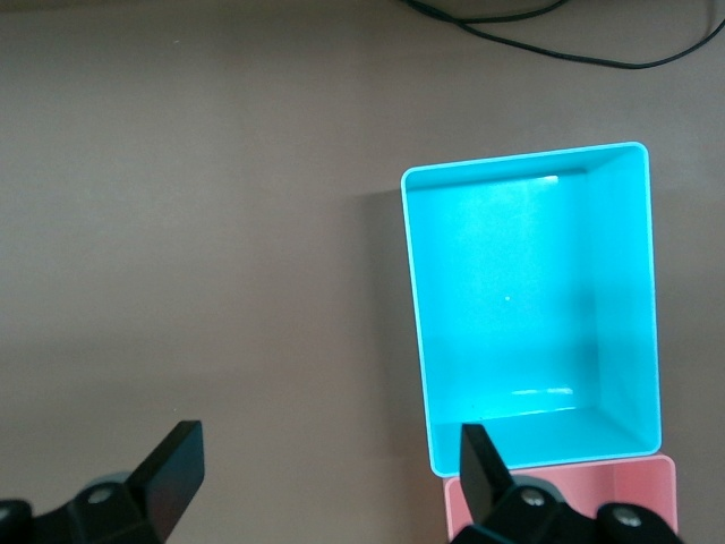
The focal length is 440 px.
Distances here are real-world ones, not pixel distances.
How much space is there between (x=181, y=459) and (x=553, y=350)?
502mm

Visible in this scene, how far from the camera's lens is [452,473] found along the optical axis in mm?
452

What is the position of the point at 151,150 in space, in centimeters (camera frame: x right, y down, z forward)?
(-25.7, -14.8, 52.3)

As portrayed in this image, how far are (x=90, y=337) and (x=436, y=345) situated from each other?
0.432m

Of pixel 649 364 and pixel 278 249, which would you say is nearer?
pixel 649 364

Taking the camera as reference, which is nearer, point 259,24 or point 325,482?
point 259,24

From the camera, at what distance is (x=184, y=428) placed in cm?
14.0

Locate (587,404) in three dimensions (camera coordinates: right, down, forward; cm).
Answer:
(28.0, 16.4, 54.8)

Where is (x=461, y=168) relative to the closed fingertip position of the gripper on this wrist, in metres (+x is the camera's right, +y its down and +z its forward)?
(0.106, -0.164, 0.271)

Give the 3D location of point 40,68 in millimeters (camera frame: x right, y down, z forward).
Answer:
(-385, -243, 515)

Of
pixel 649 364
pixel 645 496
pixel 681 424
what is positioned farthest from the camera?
pixel 681 424

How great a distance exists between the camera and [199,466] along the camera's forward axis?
0.146 meters

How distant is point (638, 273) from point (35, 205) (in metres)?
0.692

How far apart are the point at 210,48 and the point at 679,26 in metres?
0.549

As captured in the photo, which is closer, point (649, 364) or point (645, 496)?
point (649, 364)

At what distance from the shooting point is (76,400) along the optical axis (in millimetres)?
550

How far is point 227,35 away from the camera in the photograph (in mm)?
510

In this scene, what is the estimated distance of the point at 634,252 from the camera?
448mm

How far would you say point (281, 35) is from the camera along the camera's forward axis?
51.0 centimetres

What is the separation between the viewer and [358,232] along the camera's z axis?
53.0 centimetres

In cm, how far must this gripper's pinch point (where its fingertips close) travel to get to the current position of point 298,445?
42.8

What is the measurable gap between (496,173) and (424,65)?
0.515 ft

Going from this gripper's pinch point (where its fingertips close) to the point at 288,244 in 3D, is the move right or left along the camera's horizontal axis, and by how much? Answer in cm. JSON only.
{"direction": "left", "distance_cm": 8.2}

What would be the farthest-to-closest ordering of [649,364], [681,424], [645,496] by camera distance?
1. [681,424]
2. [645,496]
3. [649,364]

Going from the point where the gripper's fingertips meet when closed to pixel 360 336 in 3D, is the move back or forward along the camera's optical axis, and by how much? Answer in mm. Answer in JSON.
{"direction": "forward", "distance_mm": 378}

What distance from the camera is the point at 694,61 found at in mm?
510

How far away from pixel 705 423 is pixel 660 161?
334mm
